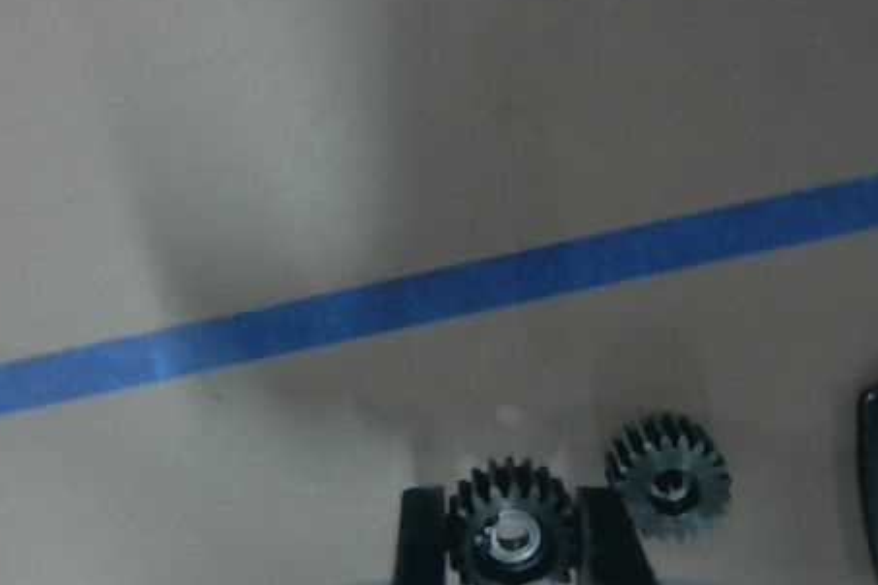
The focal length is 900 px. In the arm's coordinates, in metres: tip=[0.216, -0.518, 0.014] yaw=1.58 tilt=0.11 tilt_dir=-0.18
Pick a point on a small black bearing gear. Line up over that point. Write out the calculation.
Small black bearing gear: at (512, 553)
Spot straight below the gripper: (508, 543)
Offset right in the image ≈ 0.000 m
Offset up in the image ≈ 0.006 m
Image right, in the arm's axes = (cos(yaw), sin(yaw)) = (cos(1.58), sin(1.58)) = (-0.009, 1.000)
Image up, in the arm's axes = (-sin(yaw), cos(yaw)) = (-1.000, -0.009)
Move = offset right × image right + offset up × image up = 0.000 × (-0.009, 1.000) + 0.006 × (-1.000, -0.009) = (-0.006, 0.000) m
Target = tip + move = (0.216, -0.518) + (-0.006, 0.000) = (0.210, -0.518) m
Length of the move = √((-0.006)² + 0.000²) = 0.006 m
Already lined up (within 0.02 m)? 0.006 < 0.02, so yes
